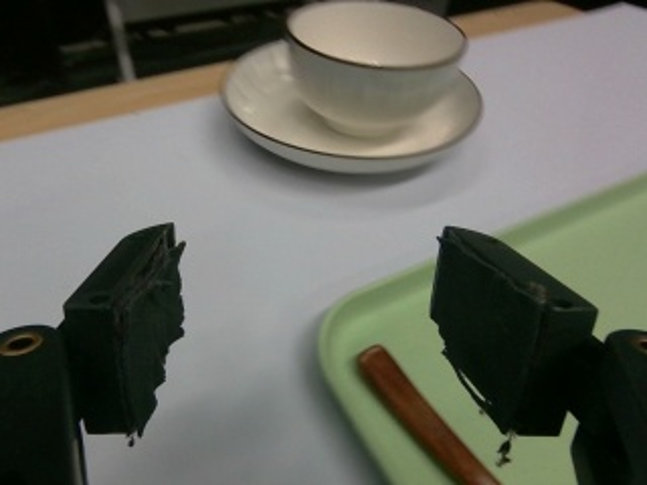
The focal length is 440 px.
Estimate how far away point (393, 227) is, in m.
0.259
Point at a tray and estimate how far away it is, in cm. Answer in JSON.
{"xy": [627, 253], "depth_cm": 24.1}
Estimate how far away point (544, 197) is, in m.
0.279
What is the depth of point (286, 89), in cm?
35.1
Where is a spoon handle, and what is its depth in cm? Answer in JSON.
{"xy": [417, 415], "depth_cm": 17.2}
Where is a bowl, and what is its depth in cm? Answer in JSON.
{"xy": [375, 51], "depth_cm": 32.0}
